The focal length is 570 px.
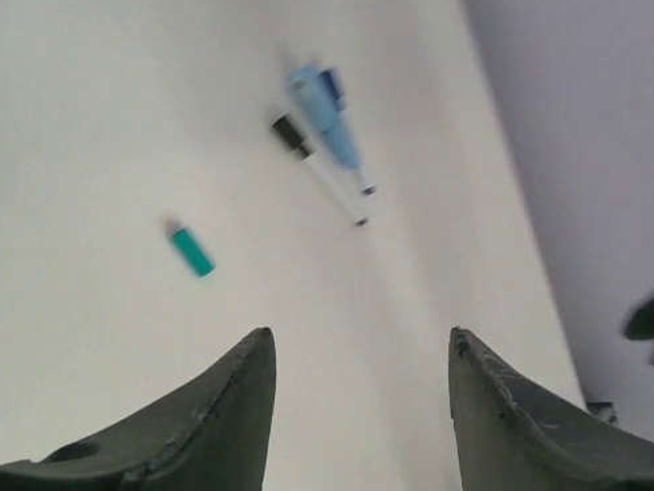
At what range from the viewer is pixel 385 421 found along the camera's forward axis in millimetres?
431

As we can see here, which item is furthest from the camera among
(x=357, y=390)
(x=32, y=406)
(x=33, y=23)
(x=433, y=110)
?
(x=433, y=110)

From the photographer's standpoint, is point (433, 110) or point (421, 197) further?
point (433, 110)

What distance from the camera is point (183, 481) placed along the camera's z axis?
0.072 metres

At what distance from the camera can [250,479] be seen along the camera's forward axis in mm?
109

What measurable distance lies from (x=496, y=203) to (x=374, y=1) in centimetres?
24.1

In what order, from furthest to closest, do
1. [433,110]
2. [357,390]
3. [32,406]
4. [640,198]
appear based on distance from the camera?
1. [640,198]
2. [433,110]
3. [357,390]
4. [32,406]

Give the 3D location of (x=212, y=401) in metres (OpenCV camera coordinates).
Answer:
(-0.019, 0.026, 0.095)

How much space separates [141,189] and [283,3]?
0.696 feet

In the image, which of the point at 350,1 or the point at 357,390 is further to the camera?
the point at 350,1

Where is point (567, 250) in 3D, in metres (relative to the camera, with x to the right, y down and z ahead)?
(0.302, 0.006, 0.694)

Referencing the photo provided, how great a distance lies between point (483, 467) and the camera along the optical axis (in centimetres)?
9.7

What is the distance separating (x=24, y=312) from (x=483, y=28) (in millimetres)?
620

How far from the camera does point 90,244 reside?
0.320 meters

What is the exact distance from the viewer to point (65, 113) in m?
0.329

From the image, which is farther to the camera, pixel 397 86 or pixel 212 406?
pixel 397 86

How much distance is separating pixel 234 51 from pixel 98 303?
0.208m

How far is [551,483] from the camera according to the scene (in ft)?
0.204

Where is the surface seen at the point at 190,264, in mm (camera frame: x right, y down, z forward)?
(-82, 12, 355)

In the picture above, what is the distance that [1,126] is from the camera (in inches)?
12.01

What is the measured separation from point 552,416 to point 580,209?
2.140 ft

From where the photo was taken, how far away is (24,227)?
0.983 feet

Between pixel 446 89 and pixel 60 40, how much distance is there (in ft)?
1.255
